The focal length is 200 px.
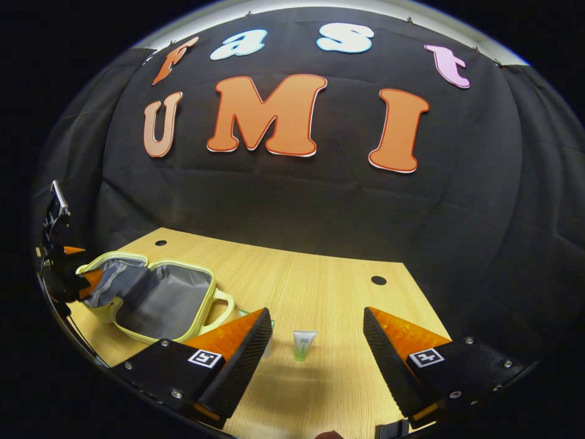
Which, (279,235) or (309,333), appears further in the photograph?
(279,235)

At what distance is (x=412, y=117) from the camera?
414 millimetres

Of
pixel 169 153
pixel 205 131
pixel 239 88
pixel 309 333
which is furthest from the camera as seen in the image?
pixel 169 153

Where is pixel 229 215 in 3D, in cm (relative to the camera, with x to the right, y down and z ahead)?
(-22.6, -1.7, 67.5)

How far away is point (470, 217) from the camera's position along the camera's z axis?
483 mm

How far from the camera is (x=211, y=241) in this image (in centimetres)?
72.6

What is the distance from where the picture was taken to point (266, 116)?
1.631ft

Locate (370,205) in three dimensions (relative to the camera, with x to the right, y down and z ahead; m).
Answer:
(0.235, -0.051, 0.560)

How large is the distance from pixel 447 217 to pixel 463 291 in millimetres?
463

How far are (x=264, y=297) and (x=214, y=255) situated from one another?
273 mm

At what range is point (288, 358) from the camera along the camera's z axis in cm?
28.4

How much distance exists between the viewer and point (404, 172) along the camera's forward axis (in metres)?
0.49

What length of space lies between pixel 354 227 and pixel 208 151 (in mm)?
565

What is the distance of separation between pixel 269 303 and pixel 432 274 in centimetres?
63.4

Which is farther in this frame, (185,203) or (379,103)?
(185,203)

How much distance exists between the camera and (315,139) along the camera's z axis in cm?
50.6

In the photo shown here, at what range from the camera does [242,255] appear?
648 mm
